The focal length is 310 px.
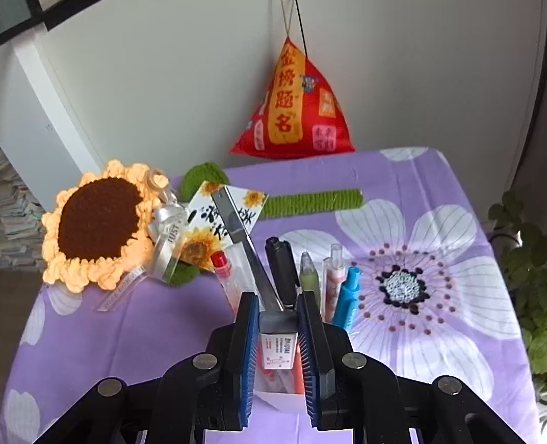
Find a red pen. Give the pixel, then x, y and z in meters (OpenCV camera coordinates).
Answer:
(224,274), at (-0.026, 0.028, 0.162)

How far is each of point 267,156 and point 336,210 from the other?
0.195m

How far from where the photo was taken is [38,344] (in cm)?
30.1

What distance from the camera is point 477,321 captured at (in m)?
0.231

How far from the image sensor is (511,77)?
1.559 feet

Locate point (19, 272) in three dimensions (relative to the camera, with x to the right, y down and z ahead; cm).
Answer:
(-128.1, 25.8, 118.9)

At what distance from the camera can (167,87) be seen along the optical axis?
0.552 metres

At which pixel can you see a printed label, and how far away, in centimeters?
[277, 343], 12.6 centimeters

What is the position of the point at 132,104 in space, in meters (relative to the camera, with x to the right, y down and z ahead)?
(-0.294, -0.244, 0.576)

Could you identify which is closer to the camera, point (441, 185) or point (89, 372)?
point (89, 372)

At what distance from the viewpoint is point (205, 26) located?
1.521 feet

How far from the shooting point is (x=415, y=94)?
540 millimetres

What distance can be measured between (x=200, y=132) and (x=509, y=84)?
68.3 centimetres

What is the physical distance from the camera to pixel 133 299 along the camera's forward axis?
0.326 meters

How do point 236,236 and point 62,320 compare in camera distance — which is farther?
point 62,320

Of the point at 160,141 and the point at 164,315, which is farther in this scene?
the point at 160,141

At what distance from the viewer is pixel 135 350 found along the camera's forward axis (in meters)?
0.282

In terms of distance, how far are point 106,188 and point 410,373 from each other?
1.272ft

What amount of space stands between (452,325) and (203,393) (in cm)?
24.6

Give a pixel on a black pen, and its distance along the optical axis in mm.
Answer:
(282, 264), 165 mm

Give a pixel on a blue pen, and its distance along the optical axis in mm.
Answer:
[347, 295], 149 mm
